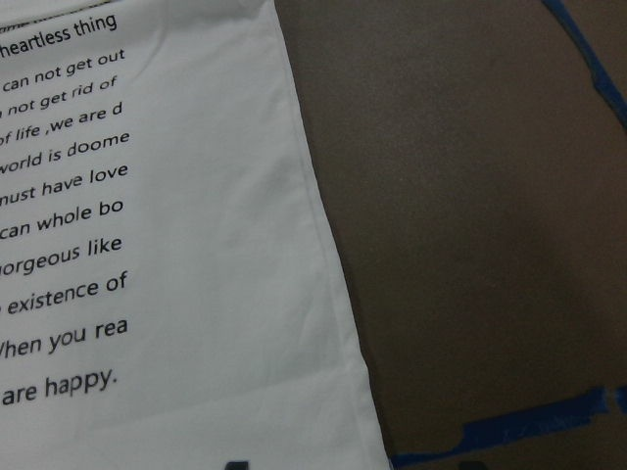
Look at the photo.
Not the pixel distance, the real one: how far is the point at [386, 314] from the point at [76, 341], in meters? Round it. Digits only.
0.15
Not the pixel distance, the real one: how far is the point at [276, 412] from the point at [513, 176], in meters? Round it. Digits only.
0.15
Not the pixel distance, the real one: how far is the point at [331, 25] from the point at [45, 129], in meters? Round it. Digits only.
0.19
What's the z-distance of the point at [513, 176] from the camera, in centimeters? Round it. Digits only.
22
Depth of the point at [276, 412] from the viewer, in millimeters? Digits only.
190
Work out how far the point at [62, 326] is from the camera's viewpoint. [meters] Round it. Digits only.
0.22
